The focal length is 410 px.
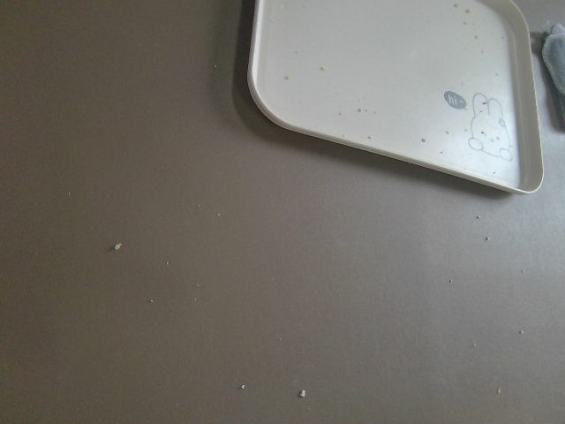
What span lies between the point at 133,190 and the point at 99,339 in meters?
0.08

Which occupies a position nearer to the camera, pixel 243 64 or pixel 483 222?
pixel 243 64

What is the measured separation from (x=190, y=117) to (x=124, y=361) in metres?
0.15

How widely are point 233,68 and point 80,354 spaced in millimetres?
198

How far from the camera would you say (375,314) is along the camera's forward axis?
29.2 cm

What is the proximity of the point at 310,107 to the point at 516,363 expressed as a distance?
27.4 centimetres

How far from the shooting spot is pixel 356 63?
330 millimetres

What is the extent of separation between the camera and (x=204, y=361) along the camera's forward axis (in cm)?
23.4

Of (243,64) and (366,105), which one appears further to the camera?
(366,105)

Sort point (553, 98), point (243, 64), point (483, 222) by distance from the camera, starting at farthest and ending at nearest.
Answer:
point (553, 98), point (483, 222), point (243, 64)

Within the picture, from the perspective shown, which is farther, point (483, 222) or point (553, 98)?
point (553, 98)

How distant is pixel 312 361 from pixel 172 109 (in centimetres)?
18.2

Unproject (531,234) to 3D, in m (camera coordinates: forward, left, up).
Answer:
(0.390, -0.237, -0.019)

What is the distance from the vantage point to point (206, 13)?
279 mm

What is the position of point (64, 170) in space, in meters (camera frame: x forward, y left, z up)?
(0.220, 0.118, 0.023)

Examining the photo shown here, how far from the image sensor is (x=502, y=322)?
0.35m

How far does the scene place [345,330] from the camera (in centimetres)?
27.8

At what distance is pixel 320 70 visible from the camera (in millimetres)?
312

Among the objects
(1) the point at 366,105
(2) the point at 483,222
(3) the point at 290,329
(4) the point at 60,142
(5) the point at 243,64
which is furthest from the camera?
(2) the point at 483,222

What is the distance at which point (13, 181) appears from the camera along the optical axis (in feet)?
0.69

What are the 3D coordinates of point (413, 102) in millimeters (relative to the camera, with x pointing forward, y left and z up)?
(350, -111, 96)

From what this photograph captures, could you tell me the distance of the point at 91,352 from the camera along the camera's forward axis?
0.21 m

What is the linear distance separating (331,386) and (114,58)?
0.24m
